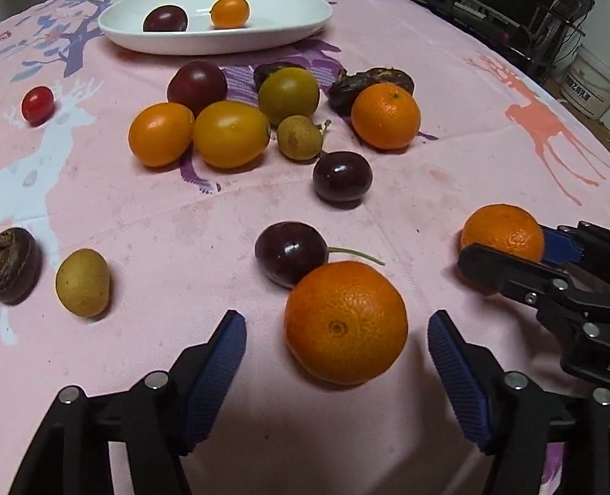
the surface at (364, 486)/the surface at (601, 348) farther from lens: surface at (364, 486)
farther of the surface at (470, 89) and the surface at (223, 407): surface at (470, 89)
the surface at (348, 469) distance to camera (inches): 4
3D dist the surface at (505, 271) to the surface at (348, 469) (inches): 4
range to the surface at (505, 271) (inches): 5
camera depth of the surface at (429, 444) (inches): 4
